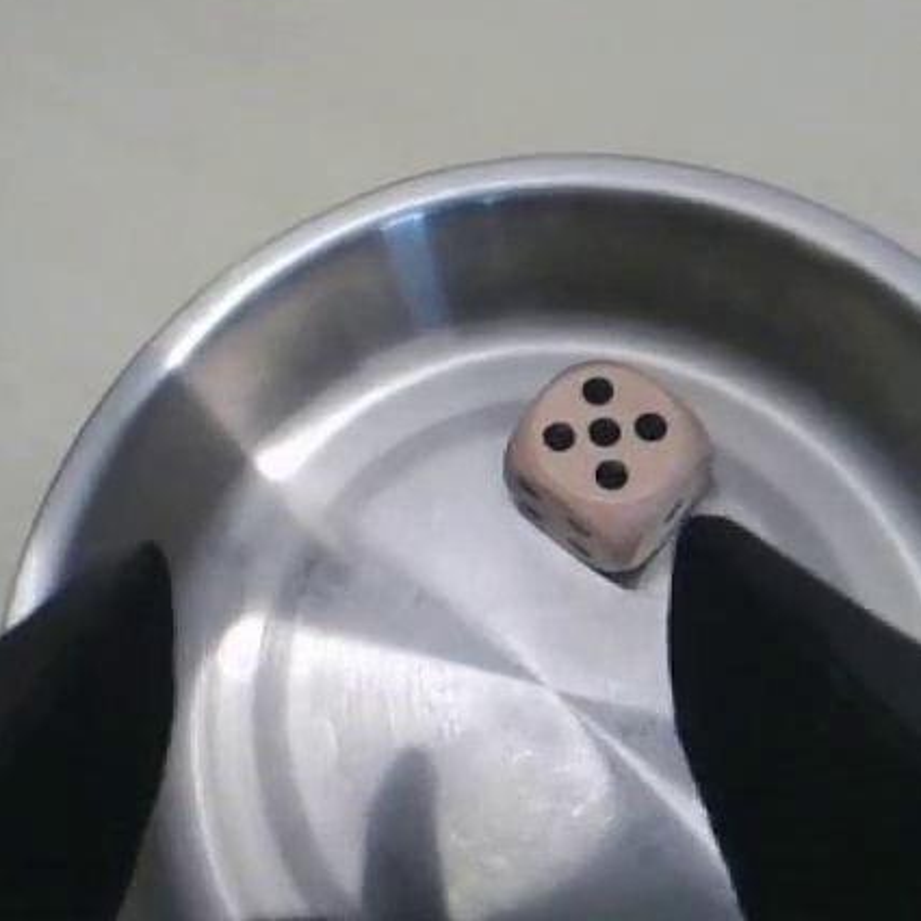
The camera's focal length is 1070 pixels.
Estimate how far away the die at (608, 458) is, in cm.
20.7
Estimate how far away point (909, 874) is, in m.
0.07
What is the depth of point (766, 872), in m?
0.10
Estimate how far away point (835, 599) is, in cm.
9.5
